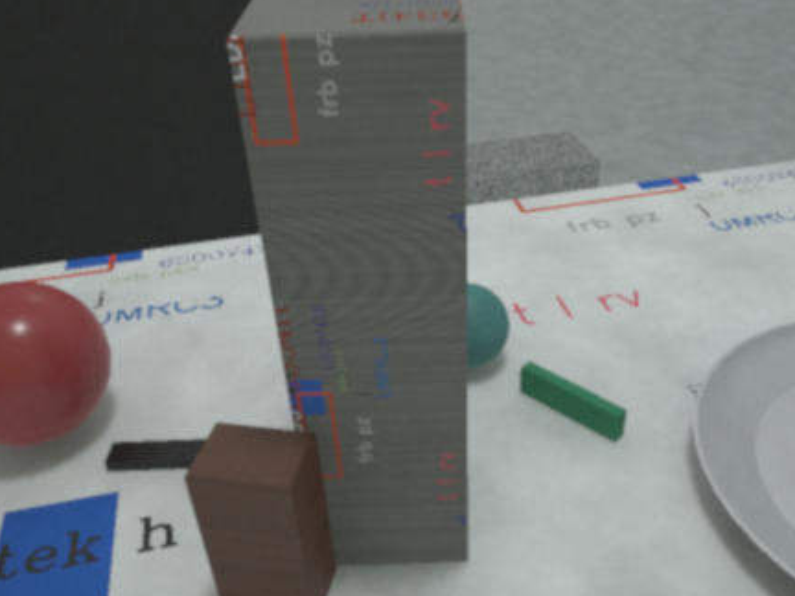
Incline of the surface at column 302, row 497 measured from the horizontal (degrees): 90 deg
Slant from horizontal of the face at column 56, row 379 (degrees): 76 deg
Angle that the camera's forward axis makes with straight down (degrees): 56 deg
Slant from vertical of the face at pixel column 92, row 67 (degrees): 0 deg
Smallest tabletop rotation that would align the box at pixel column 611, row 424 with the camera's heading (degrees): 43 deg
